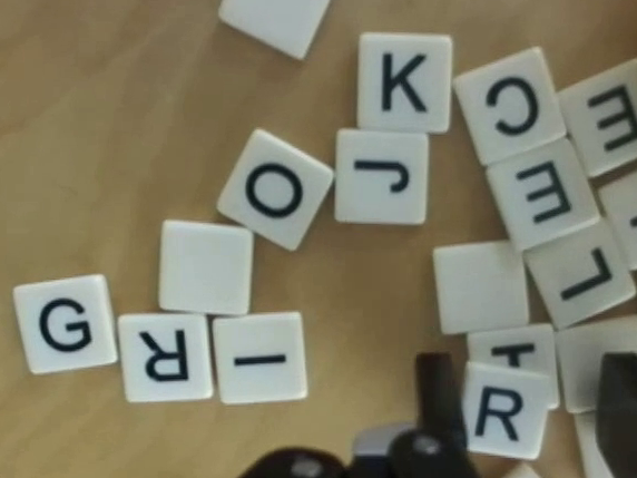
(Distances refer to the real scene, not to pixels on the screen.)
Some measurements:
distance from the spot at (174, 85) to the spot at (180, 320) - 0.049 m.
the spot at (180, 320) distance from lens - 0.177 m.
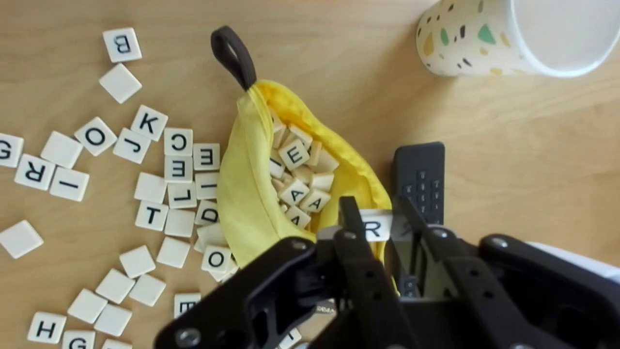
distance from the patterned cup at (464, 39) to the dark remote at (419, 179) - 0.107 m.
the patterned cup at (464, 39) distance from lens - 0.233 m.
